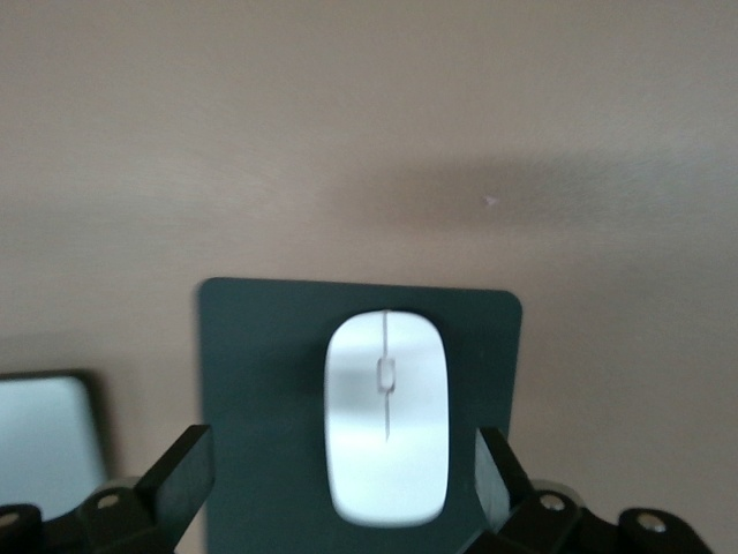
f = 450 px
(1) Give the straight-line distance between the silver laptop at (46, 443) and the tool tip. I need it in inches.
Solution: It's 6.8 in.
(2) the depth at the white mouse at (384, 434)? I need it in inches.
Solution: Estimated at 8.3 in.
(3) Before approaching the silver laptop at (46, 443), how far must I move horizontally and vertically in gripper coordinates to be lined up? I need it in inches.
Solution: It's 6.2 in to the left and 1.1 in down in the gripper's frame.
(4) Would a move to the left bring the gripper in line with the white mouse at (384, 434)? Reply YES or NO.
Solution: NO
